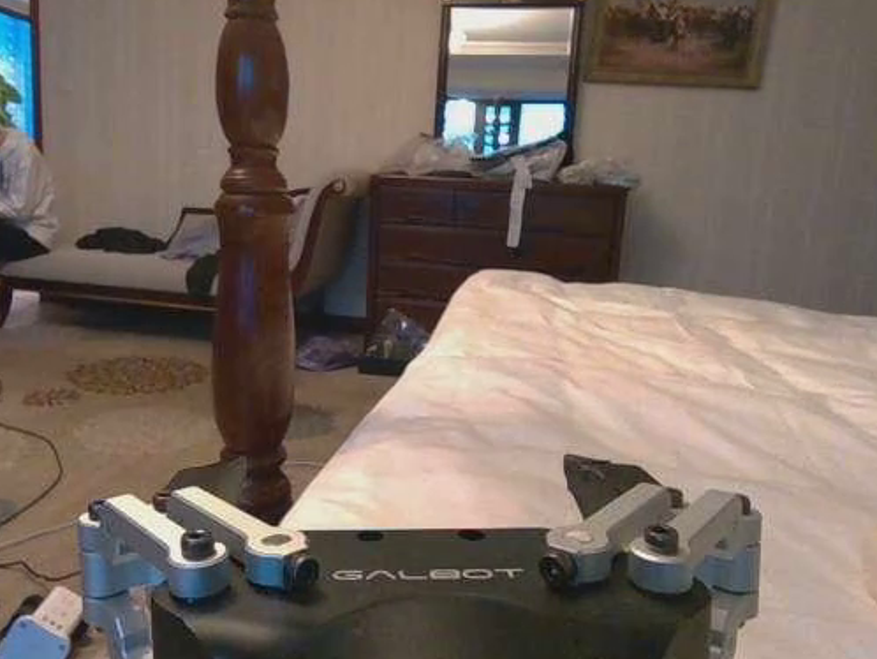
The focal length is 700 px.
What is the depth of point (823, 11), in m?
3.196
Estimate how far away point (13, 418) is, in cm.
234.4
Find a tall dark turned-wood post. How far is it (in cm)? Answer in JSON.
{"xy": [254, 328], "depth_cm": 79.0}
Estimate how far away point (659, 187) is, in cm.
347.6
